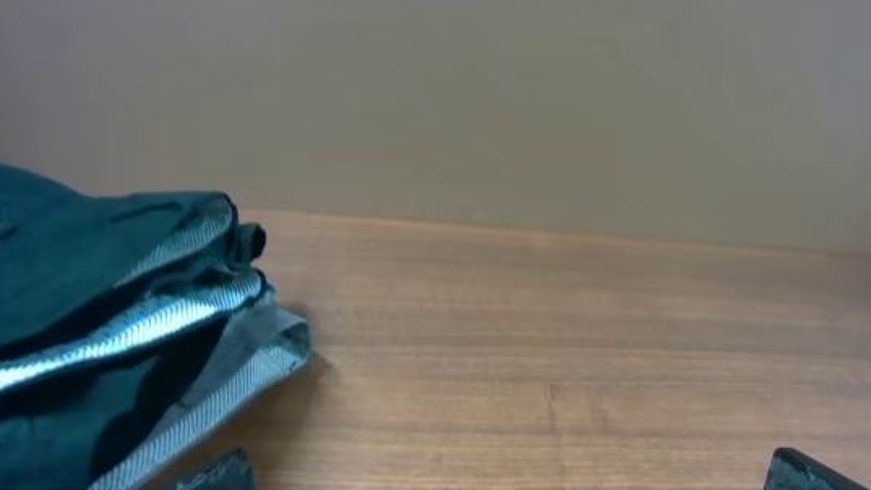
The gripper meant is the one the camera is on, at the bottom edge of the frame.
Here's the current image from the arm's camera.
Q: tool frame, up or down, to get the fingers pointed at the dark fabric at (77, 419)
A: You'd move down.
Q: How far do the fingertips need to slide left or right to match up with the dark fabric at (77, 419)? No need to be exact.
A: Roughly 145 millimeters to the left.
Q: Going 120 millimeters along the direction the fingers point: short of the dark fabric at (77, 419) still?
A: No
